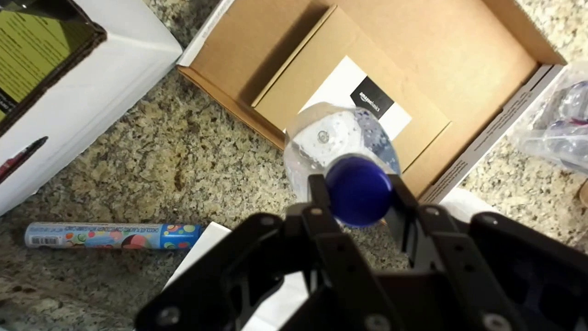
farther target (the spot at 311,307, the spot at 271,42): the spot at 271,42
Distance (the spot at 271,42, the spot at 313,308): 401mm
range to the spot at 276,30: 430mm
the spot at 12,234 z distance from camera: 462mm
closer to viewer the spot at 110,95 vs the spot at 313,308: the spot at 313,308
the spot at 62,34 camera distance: 365mm
